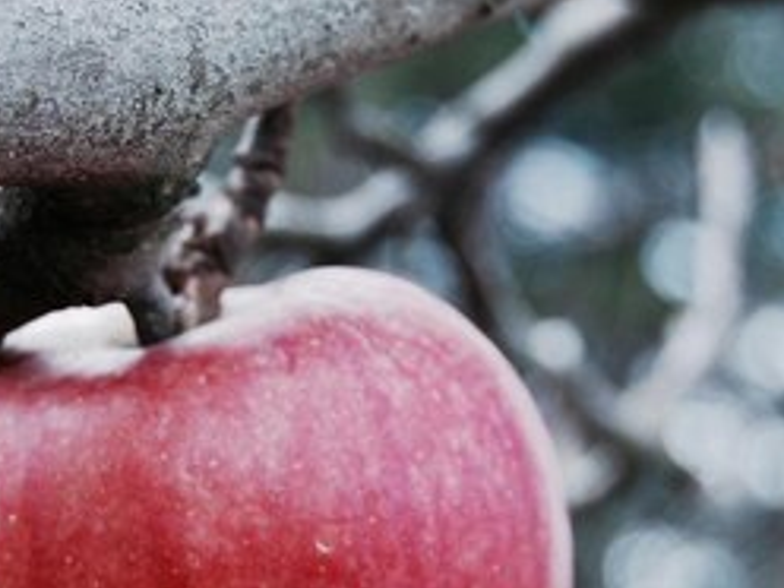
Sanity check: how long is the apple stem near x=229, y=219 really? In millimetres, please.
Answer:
It comes to about 30 millimetres.
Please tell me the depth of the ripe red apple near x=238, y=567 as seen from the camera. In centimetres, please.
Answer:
32.6 centimetres.
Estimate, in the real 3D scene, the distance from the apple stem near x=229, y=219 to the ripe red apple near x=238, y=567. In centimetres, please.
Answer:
Straight line: 5.2 centimetres.
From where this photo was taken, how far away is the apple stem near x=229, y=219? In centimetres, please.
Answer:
Close to 35.9 centimetres.
